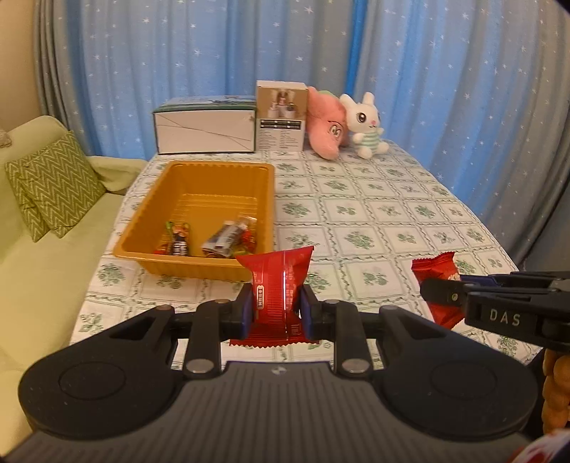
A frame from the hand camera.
Question: Looking at this photo, would you say the green-and-white patterned cloth at (374, 213) is nearer to the camera than the small carton at (281, 118)?
Answer: Yes

Question: Report the depth value at the spot at (378, 25). Roughly is fine.
Answer: 64 cm

Question: Say which is nearer to the lens: the white flat box at (205, 129) or the red snack packet at (276, 281).
Answer: The red snack packet

Question: The orange tray at (200, 265): more than 69 cm from the lens or not?
Answer: No

Question: Of the spot at (232, 184) and the white bunny plush at (364, 126), which sits deeper in the scene?
Answer: The white bunny plush at (364, 126)

Question: Tell me how far into the scene the spot at (289, 26) sits, measured from the camera. Roughly is fine.
Answer: 74 cm

